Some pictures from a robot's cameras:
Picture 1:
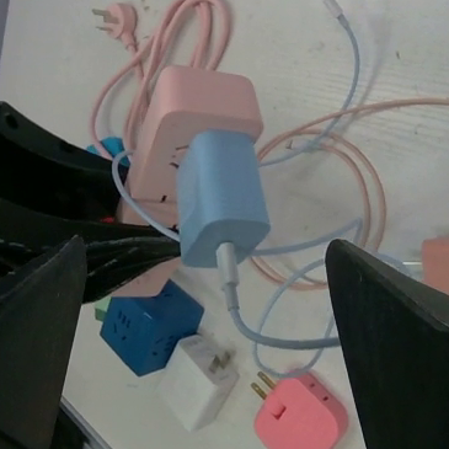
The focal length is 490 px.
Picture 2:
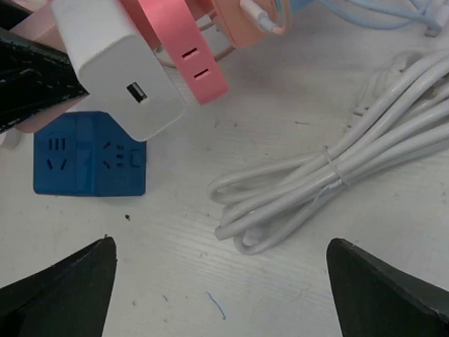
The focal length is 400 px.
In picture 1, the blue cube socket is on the left.
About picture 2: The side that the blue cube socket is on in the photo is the left.
